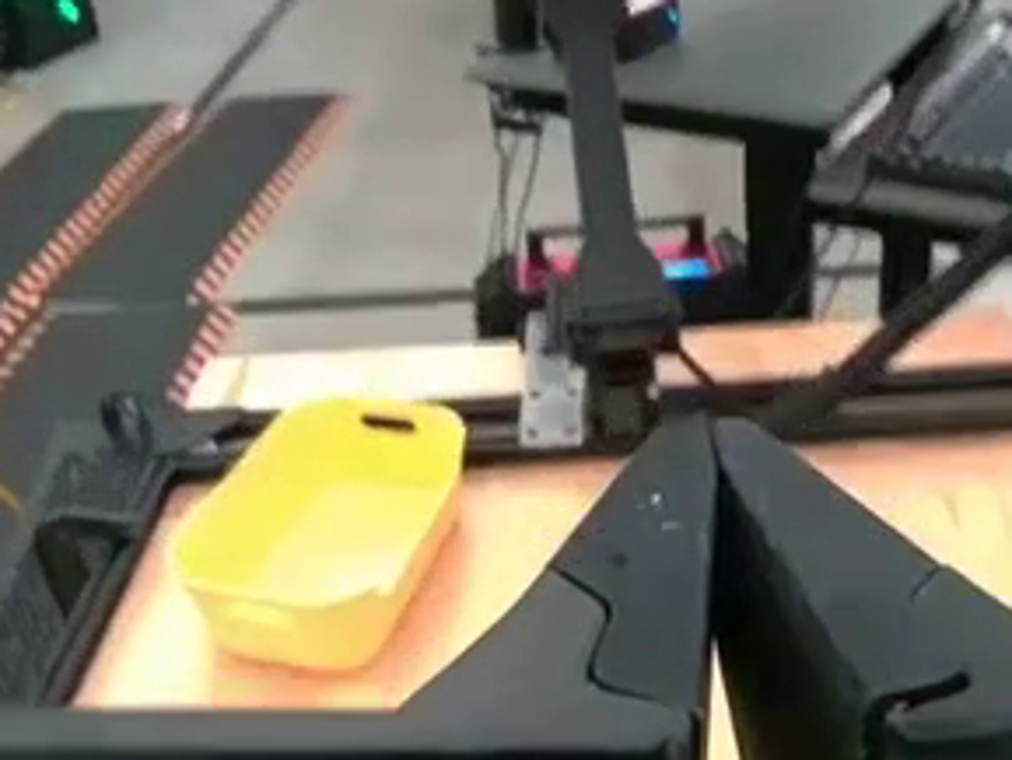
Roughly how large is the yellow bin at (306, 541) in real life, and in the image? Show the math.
Physical size ≈ 21.0 cm
Edges: (245, 652), (387, 399)
Size in the image = √((387 − 245)² + (652 − 399)²) = 290 px
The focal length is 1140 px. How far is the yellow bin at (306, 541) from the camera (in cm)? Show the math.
Depth = focal length × physical size ÷ size in the image = 1140 × 21.0 ÷ 290 = 82.6 cm
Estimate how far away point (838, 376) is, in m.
0.873
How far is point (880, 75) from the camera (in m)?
1.202
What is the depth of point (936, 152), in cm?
111.9
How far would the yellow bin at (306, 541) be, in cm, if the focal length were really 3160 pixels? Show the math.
Depth = focal length × physical size ÷ size in the image = 3160 × 21.0 ÷ 290 = 228.8 cm
